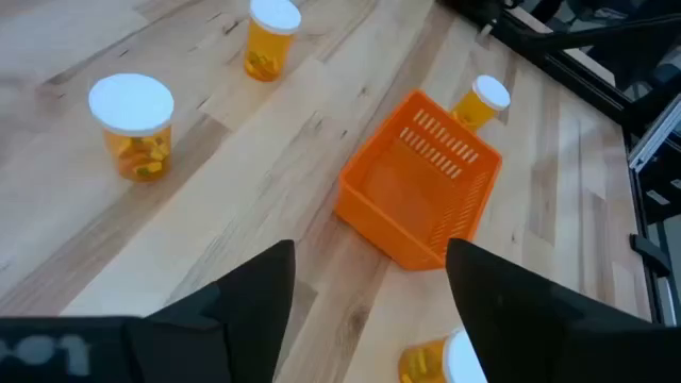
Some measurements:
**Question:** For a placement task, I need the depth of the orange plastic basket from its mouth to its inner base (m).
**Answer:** 0.05 meters

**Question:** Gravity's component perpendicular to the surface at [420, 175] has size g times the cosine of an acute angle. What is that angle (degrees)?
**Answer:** 2 deg

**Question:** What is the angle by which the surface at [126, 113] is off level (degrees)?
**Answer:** 1 deg

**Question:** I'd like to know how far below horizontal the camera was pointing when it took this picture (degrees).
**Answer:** 53 deg

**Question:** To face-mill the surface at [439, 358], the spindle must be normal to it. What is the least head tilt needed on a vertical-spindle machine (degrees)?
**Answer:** 76 deg

